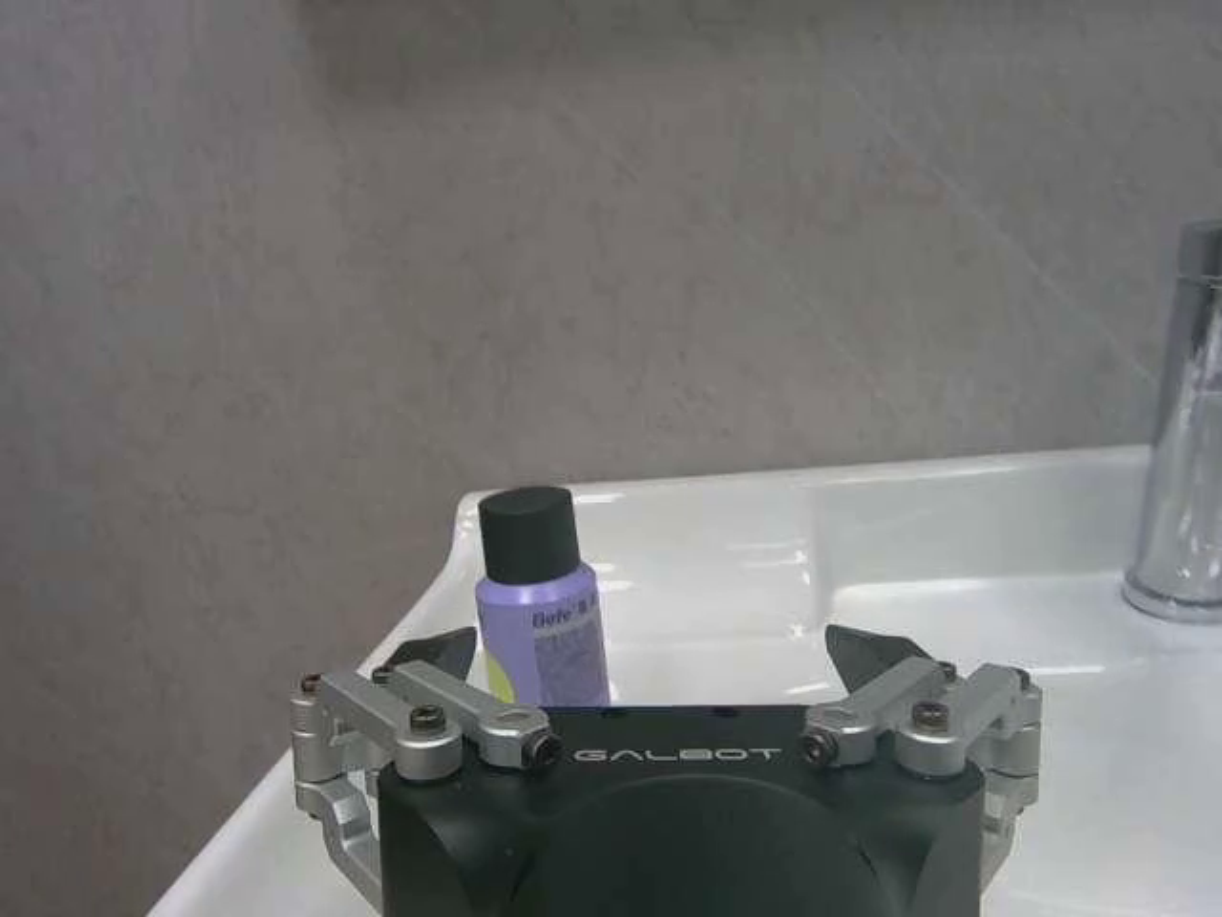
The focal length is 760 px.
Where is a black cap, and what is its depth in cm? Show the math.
Pixel: (527, 526)
Endpoints: (484, 541), (575, 529)
Apparent size = sqrt((575 - 484)^2 + (541 - 529)^2) = 92 px
Physical size: about 3.2 cm
Distance = focal length * physical size / apparent size = 760 * 3.2 / 92 = 26.4 cm
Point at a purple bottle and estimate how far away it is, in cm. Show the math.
Pixel: (537, 597)
Endpoints: (477, 606), (597, 593)
Apparent size = sqrt((597 - 477)^2 + (606 - 593)^2) = 121 px
Physical size: about 4.2 cm
Distance = focal length * physical size / apparent size = 760 * 4.2 / 121 = 26.4 cm
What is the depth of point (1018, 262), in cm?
41.6
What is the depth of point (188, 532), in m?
0.526
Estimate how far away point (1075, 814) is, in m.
0.326
